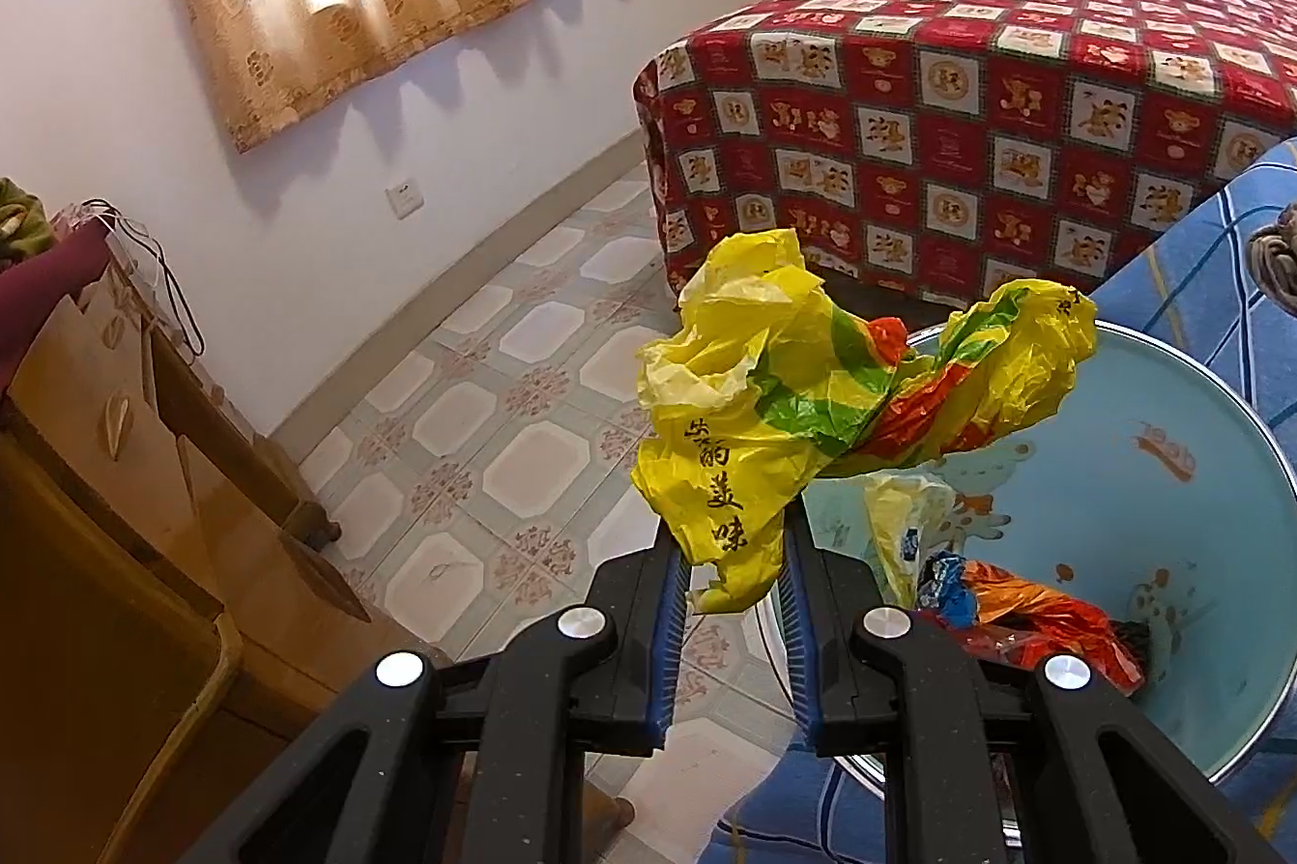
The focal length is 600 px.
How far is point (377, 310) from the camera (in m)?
1.372
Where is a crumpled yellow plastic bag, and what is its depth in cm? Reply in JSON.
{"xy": [828, 396], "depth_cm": 11.0}
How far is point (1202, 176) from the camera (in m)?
0.524
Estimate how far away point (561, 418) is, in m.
1.158
